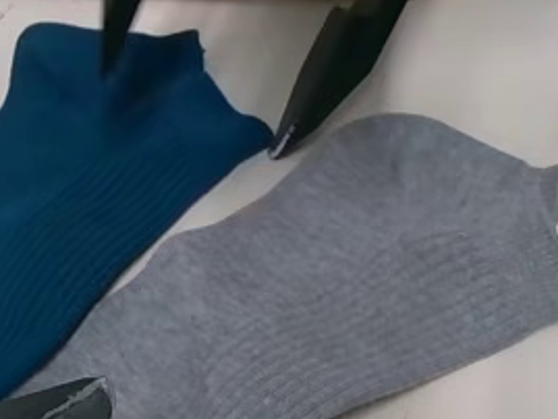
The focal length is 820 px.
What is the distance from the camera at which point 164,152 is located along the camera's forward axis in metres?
0.276

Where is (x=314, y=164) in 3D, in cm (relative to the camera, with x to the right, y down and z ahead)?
(1.1, -1.4, 26.0)

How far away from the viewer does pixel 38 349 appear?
21.9 centimetres

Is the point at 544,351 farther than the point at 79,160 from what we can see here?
No

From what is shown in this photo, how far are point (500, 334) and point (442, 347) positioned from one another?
1.6 centimetres

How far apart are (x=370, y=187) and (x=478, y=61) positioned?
80 mm

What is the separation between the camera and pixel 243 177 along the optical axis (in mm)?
267

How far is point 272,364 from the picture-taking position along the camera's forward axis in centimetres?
20.0

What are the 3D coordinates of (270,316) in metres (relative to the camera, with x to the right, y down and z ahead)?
(-0.002, 0.028, 0.214)

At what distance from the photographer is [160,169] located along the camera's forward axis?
0.270 m

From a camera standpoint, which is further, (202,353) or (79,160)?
(79,160)

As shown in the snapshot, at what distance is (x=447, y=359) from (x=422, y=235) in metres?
0.041

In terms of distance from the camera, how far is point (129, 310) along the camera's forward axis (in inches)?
8.97

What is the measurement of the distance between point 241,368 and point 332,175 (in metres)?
0.079

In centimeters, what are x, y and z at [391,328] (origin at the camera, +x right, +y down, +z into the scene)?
(3.0, 3.1, 21.3)

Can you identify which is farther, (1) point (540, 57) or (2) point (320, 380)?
(1) point (540, 57)

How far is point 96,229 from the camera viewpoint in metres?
0.252

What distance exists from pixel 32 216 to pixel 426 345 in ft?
0.425

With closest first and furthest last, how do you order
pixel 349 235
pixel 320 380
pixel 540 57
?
pixel 320 380 < pixel 349 235 < pixel 540 57

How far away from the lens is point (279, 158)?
27.2 centimetres

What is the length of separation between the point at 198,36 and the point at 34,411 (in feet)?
0.816

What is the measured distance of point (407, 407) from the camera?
20.1 centimetres

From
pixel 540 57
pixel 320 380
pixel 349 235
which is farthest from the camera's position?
pixel 540 57
